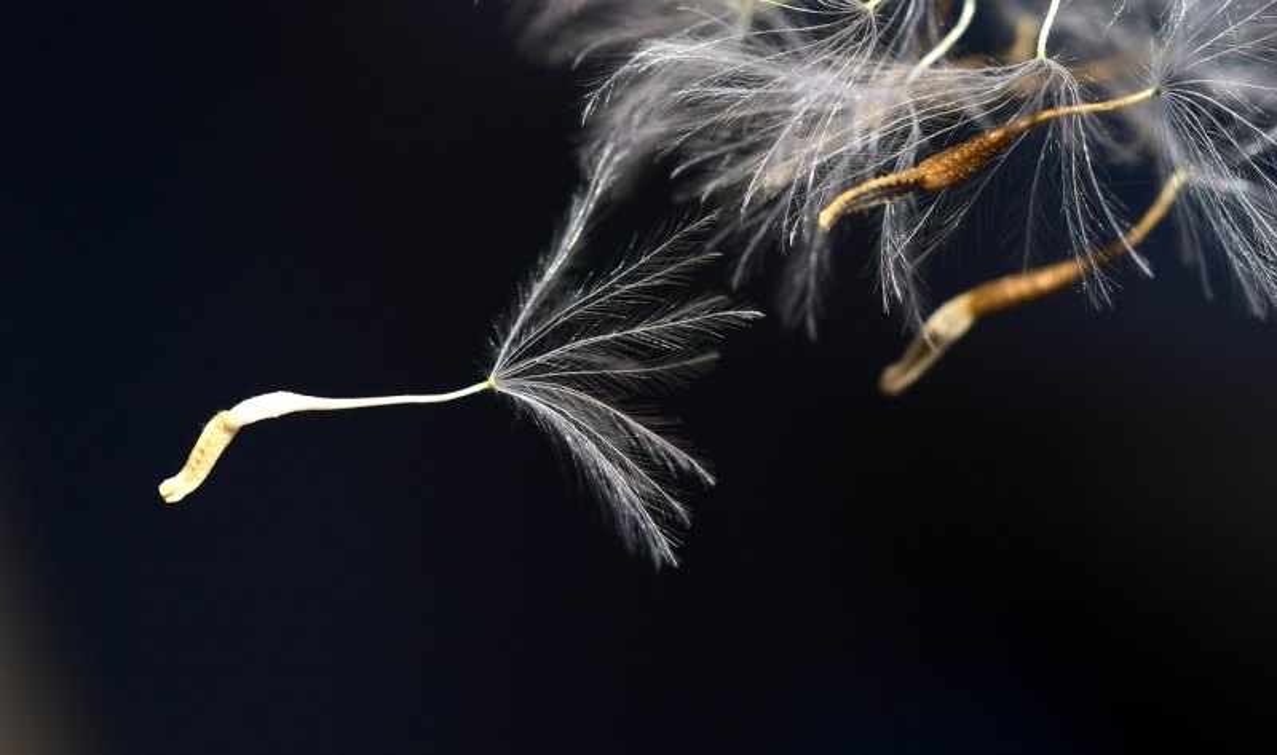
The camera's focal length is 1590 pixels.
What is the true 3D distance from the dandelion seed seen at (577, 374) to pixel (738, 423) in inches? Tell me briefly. Best guess: 0.4 inches.
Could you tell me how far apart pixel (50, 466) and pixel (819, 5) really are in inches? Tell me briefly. 1.5 inches or so.
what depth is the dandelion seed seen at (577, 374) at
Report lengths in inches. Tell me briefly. About 2.5 inches from the camera.
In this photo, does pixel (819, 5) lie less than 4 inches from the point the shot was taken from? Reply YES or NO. YES
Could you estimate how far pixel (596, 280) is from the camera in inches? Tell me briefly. Looks like 2.5 inches.
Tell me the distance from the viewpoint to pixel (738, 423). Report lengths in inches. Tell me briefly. Estimated at 2.8 inches.
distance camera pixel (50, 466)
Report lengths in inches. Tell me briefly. Depth: 2.6 inches.
